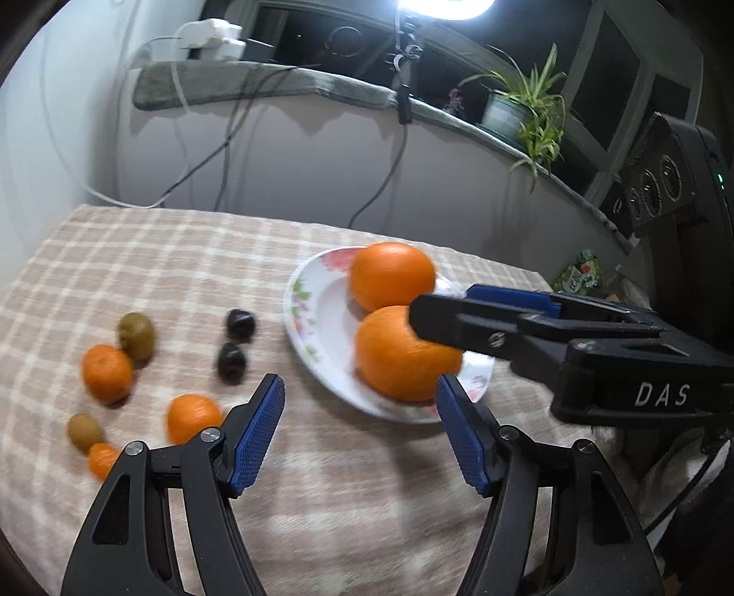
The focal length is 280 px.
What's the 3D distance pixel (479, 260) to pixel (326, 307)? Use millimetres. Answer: 312 millimetres
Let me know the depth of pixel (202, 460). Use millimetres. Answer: 62 millimetres.
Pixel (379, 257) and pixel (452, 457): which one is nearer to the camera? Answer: I'd say pixel (452, 457).
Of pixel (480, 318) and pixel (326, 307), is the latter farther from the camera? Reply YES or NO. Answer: YES
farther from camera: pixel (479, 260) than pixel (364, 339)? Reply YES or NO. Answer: YES
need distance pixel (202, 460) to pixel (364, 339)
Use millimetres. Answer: approx 126 millimetres
